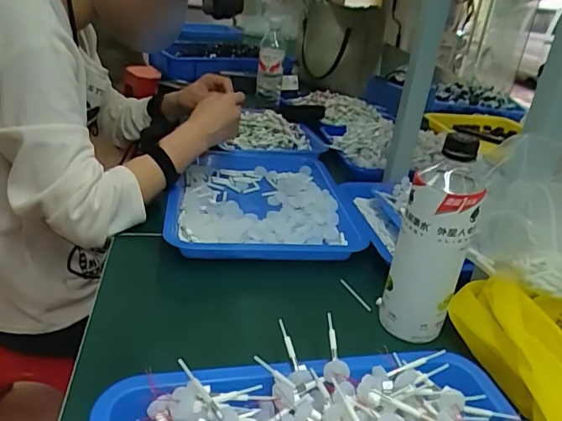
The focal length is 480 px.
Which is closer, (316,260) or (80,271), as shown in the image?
(316,260)

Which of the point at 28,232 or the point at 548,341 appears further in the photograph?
the point at 28,232

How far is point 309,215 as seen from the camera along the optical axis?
70.6 centimetres

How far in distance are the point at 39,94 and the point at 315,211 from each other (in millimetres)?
391

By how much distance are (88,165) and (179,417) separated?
357 mm

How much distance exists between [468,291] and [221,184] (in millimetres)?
433

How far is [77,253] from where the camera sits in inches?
31.48

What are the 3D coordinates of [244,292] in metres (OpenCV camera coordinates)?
(-0.043, 0.097, 0.568)

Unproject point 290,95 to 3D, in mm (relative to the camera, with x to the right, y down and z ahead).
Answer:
(25, -304, 1266)

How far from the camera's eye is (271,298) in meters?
0.569

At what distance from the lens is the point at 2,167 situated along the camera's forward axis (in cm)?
66.2

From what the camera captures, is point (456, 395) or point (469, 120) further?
point (469, 120)

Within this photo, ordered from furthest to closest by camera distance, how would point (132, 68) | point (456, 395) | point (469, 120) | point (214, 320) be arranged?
point (132, 68)
point (469, 120)
point (214, 320)
point (456, 395)

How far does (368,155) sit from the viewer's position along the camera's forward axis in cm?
90.7

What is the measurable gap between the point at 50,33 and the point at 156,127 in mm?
363

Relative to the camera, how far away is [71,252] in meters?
0.786

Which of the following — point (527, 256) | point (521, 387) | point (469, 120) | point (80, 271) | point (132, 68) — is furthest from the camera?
point (132, 68)

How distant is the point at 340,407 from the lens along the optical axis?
34.6 cm

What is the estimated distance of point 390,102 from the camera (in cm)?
123.1

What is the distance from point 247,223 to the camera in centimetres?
63.1

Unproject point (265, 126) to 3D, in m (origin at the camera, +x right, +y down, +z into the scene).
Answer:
(-0.034, -0.182, 1.038)

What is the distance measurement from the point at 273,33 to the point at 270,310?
0.894 m

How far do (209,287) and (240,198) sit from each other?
229 millimetres
